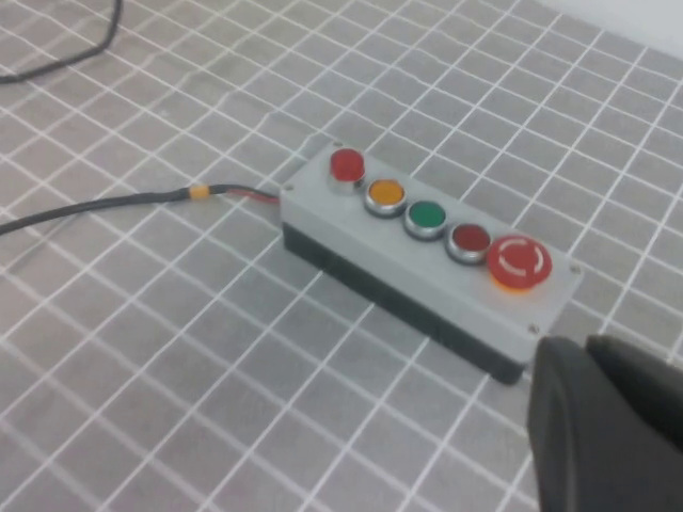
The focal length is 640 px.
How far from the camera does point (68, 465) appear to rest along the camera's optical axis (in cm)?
40.5

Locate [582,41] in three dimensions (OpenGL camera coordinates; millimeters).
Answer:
(266, 238, -696)

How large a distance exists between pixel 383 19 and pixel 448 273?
0.404 m

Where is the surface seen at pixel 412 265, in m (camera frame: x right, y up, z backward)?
(0.052, -0.001, -0.423)

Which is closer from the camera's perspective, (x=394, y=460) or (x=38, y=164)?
(x=394, y=460)

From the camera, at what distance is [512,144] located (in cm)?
59.5

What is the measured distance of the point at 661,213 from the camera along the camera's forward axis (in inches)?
21.49

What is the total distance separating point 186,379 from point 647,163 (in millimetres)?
441

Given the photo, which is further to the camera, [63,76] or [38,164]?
[63,76]

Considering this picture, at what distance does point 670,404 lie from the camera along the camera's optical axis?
8.9 cm

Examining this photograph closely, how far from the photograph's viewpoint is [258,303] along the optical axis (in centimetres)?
48.1

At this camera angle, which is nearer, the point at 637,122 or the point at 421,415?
the point at 421,415

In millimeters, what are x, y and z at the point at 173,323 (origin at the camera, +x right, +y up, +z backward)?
(-116, -44, -470)

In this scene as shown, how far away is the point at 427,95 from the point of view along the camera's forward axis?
2.088 feet

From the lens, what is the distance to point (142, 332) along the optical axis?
465 millimetres

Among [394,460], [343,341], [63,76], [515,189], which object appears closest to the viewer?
[394,460]

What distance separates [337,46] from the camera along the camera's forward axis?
68.4 centimetres

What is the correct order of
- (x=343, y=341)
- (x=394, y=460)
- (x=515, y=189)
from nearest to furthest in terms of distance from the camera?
(x=394, y=460), (x=343, y=341), (x=515, y=189)

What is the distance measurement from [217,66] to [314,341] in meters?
0.340

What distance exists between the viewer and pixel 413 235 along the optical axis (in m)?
0.430

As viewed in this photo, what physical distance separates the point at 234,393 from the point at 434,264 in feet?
0.526

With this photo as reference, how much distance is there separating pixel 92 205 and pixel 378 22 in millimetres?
373

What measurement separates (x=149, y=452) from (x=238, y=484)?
2.40 inches
